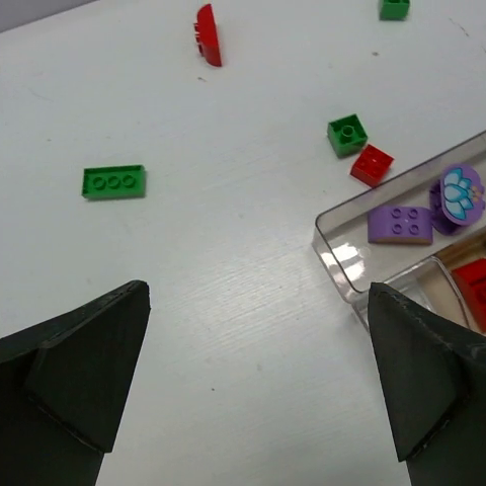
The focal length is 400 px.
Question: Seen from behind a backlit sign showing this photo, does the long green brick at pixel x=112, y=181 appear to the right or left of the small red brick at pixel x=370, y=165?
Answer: right

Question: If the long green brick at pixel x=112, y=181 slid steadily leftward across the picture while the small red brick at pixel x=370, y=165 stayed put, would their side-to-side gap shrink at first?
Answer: no

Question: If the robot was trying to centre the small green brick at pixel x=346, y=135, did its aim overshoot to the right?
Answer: no

